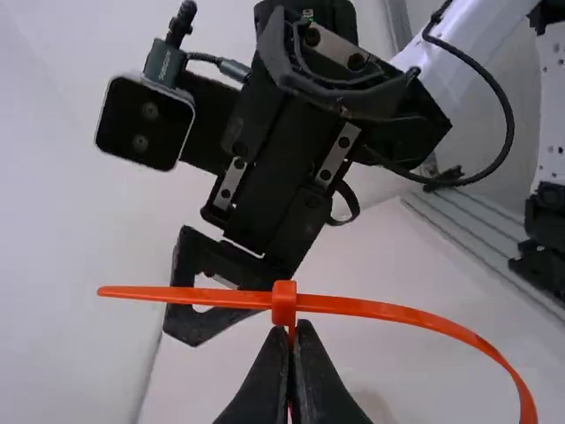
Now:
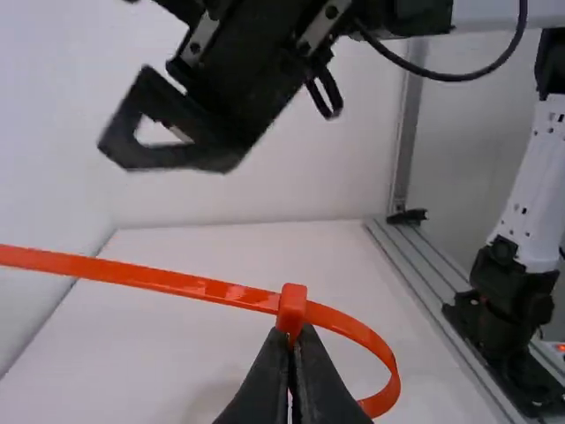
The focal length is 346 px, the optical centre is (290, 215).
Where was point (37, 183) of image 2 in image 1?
[99, 266]
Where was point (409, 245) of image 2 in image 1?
[454, 207]
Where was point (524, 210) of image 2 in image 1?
[560, 150]
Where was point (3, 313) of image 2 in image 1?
[111, 387]
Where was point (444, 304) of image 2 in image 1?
[509, 259]
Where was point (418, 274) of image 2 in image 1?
[473, 234]
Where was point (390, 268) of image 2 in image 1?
[442, 236]
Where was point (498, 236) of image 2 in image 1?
[541, 183]
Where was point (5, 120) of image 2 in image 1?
[58, 223]
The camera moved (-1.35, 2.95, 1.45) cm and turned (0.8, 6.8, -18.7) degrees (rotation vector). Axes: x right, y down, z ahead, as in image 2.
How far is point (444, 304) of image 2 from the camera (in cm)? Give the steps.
Match in image 1: (509, 259)
Lens distortion: small
Without the rotation = (509, 259) rotated by (-0.8, -6.8, 18.7) degrees = (432, 319)
Disparity in y = 319 - 304 = 15 px
Pixels from centre = 319 - 215 = 104 px
Depth = (focal length * move down - pixels from centre * move ahead) / disparity = (346 * 2.95 - 104 * 1.45) / 15 = (1020.7 - 150.8) / 15 = 869.9 / 15 = 58.0 cm
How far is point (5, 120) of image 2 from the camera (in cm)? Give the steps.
Match in image 1: (58, 223)
Lens distortion: small
Without the rotation = (58, 223) rotated by (-0.8, -6.8, 18.7) degrees = (4, 140)
Disparity in y = 140 - 120 = 20 px
Pixels from centre = 140 - 215 = -75 px
Depth = (focal length * move down - pixels from centre * move ahead) / disparity = (346 * 2.95 - (-75) * 1.45) / 20 = (1020.7 - (-108.75)) / 20 = 1129.45 / 20 = 56.5 cm
